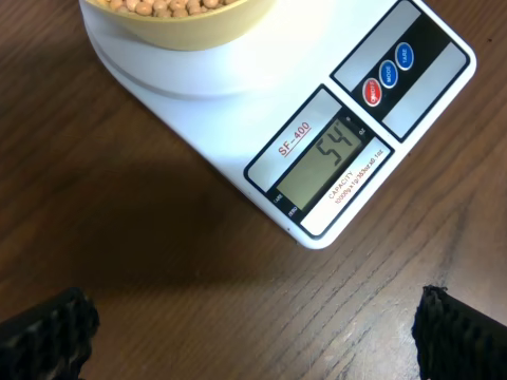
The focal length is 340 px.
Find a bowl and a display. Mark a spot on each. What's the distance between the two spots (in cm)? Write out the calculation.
Bowl: at (200, 32), depth: about 14.8 cm
Display: at (336, 146), depth: about 18.7 cm
Difference in the image plane: about 8.1 cm
Depth difference = 18.7 - 14.8 = 3.9 cm
Distance = sqrt(difference in the image plane^2 + depth difference^2) = sqrt(8.1^2 + 3.9^2) = 9.0 cm
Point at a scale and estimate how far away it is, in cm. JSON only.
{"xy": [303, 105], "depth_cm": 18.7}
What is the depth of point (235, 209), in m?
0.200
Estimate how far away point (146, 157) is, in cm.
20.5
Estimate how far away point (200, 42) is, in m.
0.164
